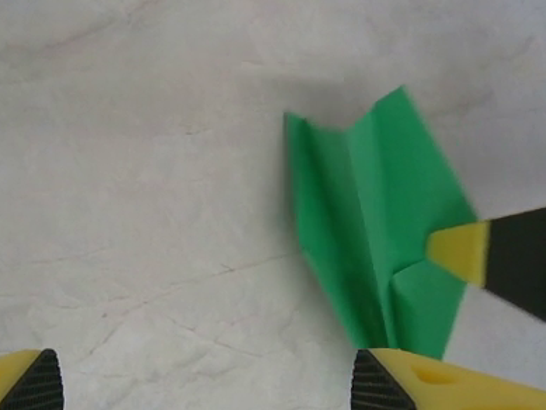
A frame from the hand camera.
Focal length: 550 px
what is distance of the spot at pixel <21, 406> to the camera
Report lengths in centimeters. It's 7.4 cm away.
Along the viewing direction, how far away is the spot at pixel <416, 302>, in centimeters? 33.0 cm or so.
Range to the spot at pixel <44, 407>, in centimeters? Estimated at 8.4 cm.
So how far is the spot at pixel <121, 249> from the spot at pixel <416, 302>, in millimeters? About 169 mm apart.
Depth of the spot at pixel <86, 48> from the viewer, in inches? Approximately 11.0 in.
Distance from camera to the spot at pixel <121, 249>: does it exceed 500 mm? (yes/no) No.
